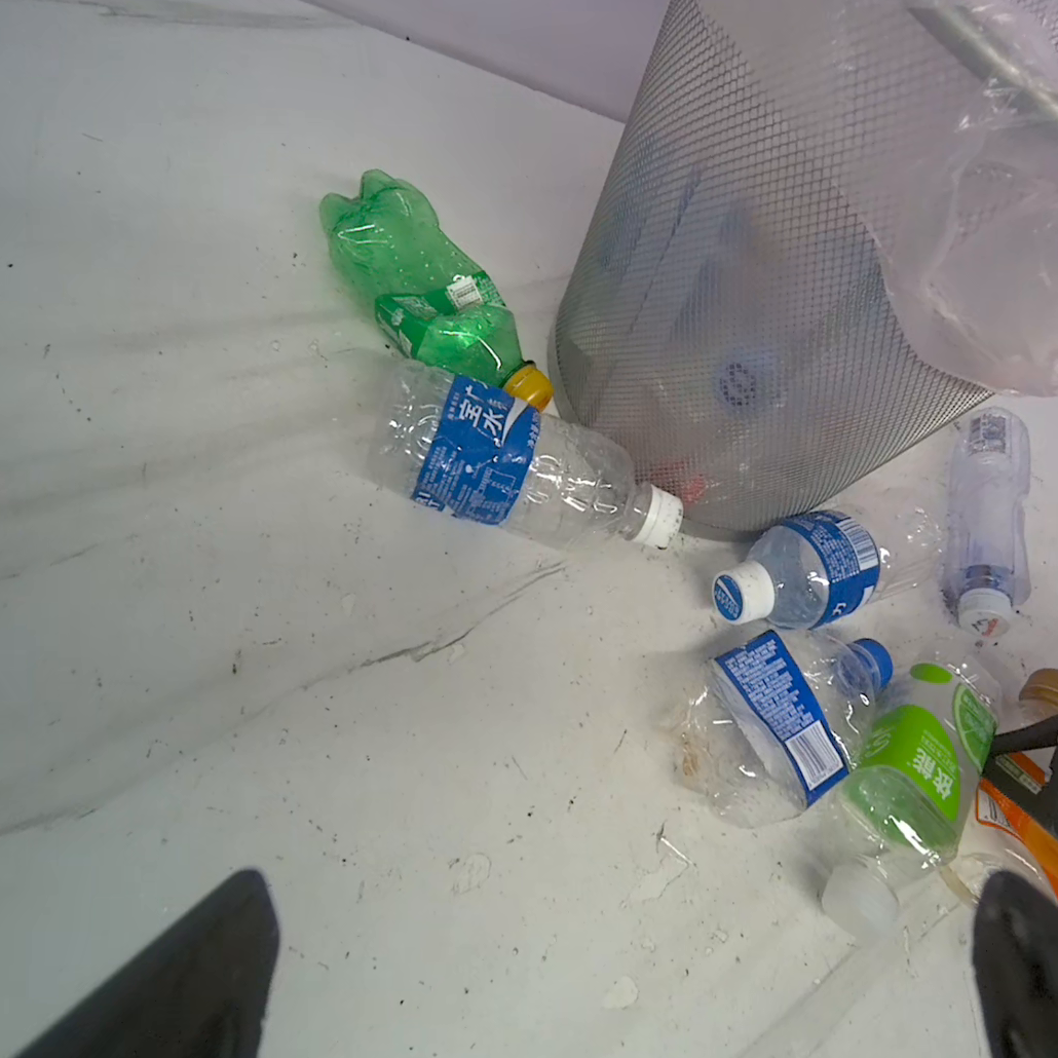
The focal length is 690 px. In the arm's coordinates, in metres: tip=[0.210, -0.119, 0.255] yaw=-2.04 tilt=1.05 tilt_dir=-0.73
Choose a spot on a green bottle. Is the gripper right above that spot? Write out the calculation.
Green bottle: pixel (427, 287)
Spot straight below the gripper: (386, 943)
Offset right in the image ~ -0.031 m (as if seen from straight overhead; perspective puts the point's pixel right of the landing spot)
Offset up in the image ~ 0.307 m
Image right, in the arm's axes = (cos(yaw), sin(yaw)) = (cos(-2.04), sin(-2.04)) = (-0.452, -0.892)
Image up, in the arm's axes = (-sin(yaw), cos(yaw)) = (0.892, -0.452)
Move = offset right * image right + offset up * image up = -0.031 * (-0.452, -0.892) + 0.307 * (0.892, -0.452) = (0.288, -0.111) m
New position = tip + move = (0.210, -0.119) + (0.288, -0.111) = (0.498, -0.230) m
Length of the move = sqrt(0.288**2 + (-0.111)**2) = 0.309 m
Lined up (within 0.02 m)? 0.309 >= 0.02, so no
